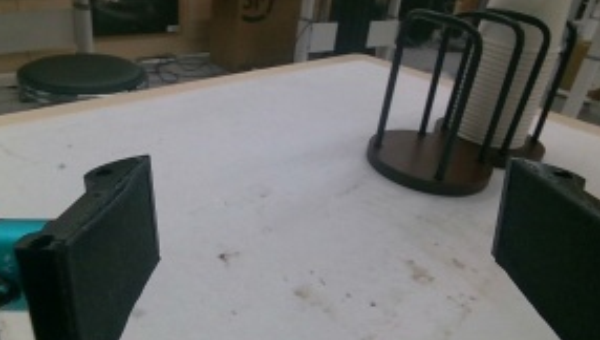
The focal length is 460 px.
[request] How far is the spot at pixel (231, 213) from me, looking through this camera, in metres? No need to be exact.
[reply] 0.31 metres.
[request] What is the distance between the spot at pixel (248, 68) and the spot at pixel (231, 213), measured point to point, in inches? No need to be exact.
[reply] 104 inches.
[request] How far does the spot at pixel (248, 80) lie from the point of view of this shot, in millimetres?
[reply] 568 millimetres.
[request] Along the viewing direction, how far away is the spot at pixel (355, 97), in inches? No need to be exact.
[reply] 22 inches.
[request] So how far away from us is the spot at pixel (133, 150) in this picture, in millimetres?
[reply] 367 millimetres.
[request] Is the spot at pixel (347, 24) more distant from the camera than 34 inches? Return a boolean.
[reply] True
